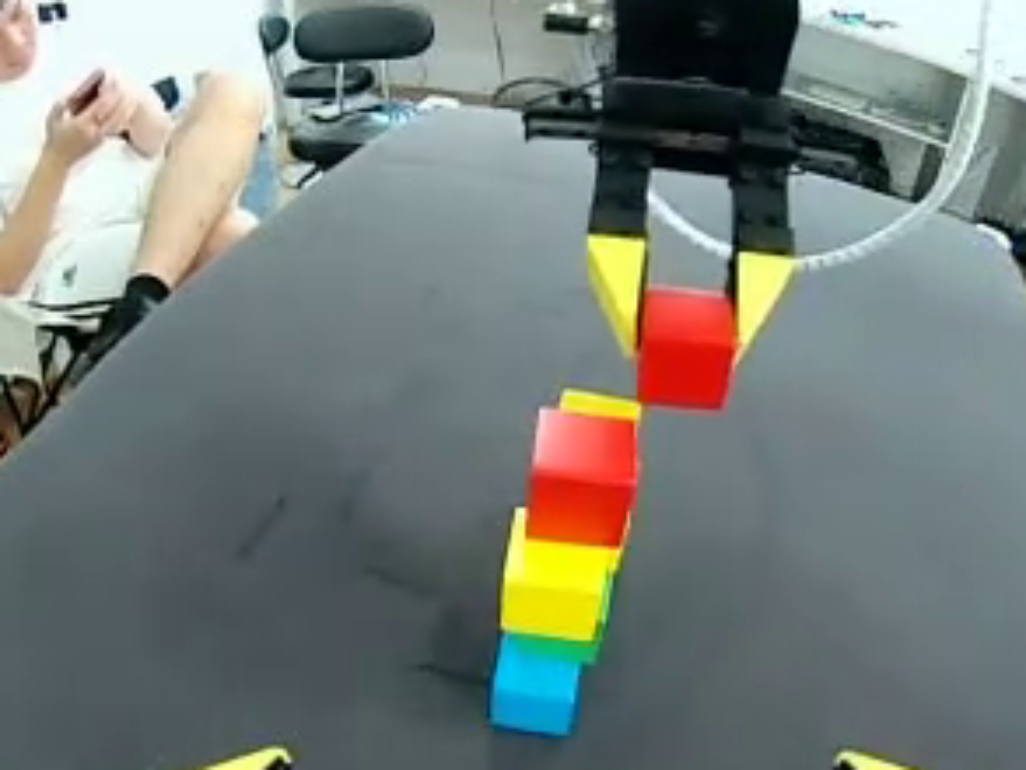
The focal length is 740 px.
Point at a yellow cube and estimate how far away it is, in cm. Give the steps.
Position in the image: (551, 582)
Edge pixels: (505, 567), (603, 597)
Apparent size = √((603 − 505)² + (597 − 567)²) = 102 px
Actual size ≈ 3.1 cm
Depth = focal length × actual size ÷ apparent size = 740 × 3.1 ÷ 102 = 22.5 cm
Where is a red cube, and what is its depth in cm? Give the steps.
Position in the image: (583, 453)
Edge pixels: (577, 540), (590, 419)
Apparent size = √((590 − 577)² + (540 − 419)²) = 122 px
Actual size ≈ 3.7 cm
Depth = focal length × actual size ÷ apparent size = 740 × 3.7 ÷ 122 = 22.4 cm
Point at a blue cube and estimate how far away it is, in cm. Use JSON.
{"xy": [537, 687], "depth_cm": 26.0}
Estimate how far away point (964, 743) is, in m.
0.29
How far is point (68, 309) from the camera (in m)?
1.01
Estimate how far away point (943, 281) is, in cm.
59.4
